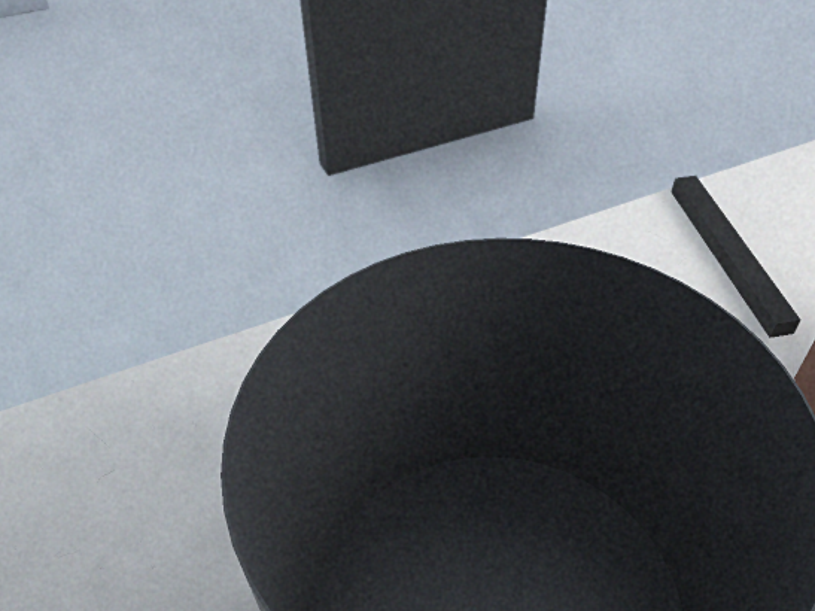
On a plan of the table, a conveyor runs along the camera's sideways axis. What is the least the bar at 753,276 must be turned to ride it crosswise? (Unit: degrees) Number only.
10
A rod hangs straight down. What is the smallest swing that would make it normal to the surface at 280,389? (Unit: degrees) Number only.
87
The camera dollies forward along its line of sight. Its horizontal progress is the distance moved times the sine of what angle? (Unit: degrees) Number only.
46
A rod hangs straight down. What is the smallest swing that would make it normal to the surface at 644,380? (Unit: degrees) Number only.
85
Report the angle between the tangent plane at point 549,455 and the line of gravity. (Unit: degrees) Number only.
8
